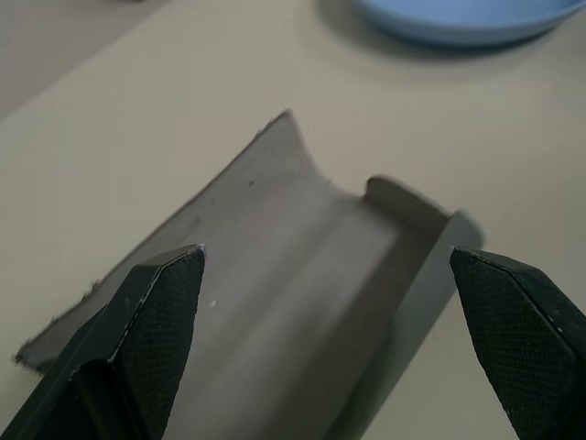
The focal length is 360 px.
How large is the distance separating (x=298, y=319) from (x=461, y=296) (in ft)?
0.250

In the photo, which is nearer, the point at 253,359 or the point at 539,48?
the point at 253,359

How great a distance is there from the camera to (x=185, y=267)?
0.087m

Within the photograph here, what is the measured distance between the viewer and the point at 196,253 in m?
0.096

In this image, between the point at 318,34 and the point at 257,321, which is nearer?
the point at 257,321

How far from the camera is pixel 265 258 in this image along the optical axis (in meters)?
0.174

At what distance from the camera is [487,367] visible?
8.3 cm

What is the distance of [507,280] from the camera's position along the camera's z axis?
0.076 meters

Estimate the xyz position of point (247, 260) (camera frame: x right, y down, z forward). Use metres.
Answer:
(-0.023, 0.018, 0.174)

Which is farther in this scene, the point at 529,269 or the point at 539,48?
the point at 539,48

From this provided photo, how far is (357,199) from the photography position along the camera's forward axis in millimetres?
184

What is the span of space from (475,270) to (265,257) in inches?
4.08

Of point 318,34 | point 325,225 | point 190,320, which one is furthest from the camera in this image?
point 318,34

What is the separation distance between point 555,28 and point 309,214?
21.1cm

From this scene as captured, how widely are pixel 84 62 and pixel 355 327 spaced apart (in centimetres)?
31.2

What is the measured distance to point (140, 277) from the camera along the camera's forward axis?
73mm

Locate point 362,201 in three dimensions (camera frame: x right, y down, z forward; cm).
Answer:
(3.4, -1.1, 18.2)

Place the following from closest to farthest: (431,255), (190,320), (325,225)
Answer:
(190,320)
(431,255)
(325,225)

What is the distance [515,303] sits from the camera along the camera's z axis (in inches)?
2.85

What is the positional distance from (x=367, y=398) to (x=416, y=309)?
0.036 metres

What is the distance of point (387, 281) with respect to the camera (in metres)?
0.159

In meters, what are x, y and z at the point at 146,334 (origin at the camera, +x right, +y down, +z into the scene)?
(-0.027, 0.020, 0.065)

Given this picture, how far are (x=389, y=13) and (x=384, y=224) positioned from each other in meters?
0.148
